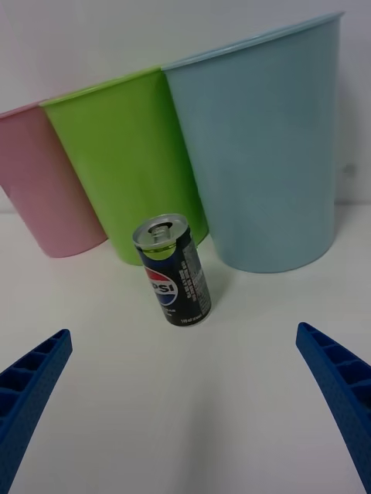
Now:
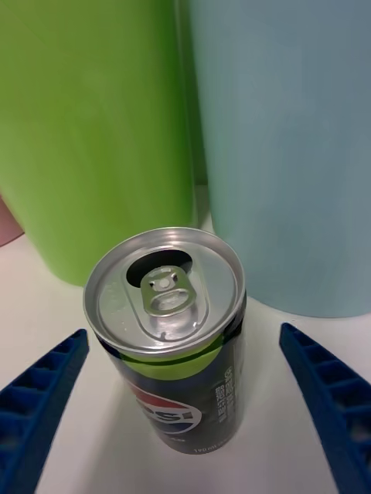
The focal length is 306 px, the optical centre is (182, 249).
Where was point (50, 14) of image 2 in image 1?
[125, 137]
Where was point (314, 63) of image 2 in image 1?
[218, 150]
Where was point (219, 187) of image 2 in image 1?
[203, 204]
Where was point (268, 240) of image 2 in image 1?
[226, 228]
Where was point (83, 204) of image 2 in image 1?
[137, 216]
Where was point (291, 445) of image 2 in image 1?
[229, 323]
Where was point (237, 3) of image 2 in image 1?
[190, 130]
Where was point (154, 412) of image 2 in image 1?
[158, 286]
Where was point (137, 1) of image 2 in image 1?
[159, 126]
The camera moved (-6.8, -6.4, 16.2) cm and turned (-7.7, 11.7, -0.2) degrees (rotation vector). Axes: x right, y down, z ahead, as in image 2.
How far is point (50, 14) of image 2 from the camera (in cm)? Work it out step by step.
In image 1: (125, 137)
Lens distortion: too large to triangulate
Depth by eye ~ 12.8 cm
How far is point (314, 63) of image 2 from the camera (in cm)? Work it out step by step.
In image 1: (218, 150)
Lens distortion: small
Without the rotation = (218, 150) rotated by (7.7, -11.7, 0.2) degrees = (156, 103)
Shift in x = 156 - 314 = -158 px
Pixels from centre = 156 - 182 = -26 px
Depth = (focal length * move right - pixels from centre * move ahead) / shift = (306 * (-6.8) - (-26) * 16.2) / (-158) = (-2080.8 - (-421.2)) / (-158) = -1659.6 / (-158) = 10.5 cm
